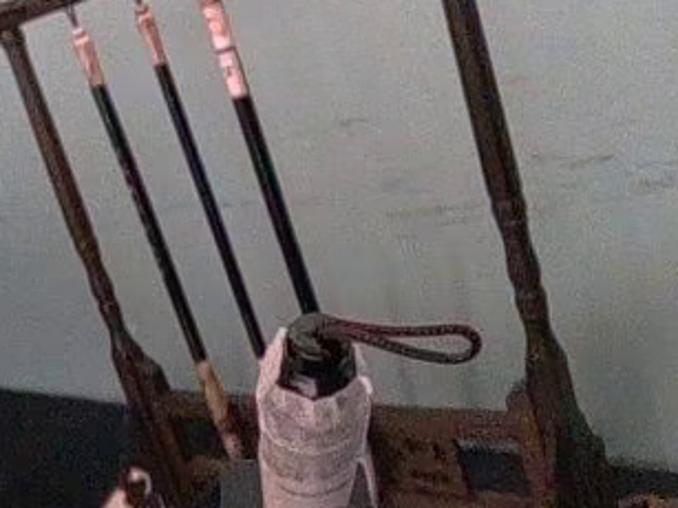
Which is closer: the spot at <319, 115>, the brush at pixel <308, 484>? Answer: The brush at pixel <308, 484> is nearer.
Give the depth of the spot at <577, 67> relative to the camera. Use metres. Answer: 0.423 m, roughly.
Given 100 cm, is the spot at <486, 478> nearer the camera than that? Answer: Yep
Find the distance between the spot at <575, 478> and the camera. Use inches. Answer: 14.9 in, roughly.
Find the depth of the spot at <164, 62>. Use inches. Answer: That's 15.3 in.
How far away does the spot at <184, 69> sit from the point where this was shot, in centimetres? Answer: The camera is 55.6 cm from the spot at <184, 69>.
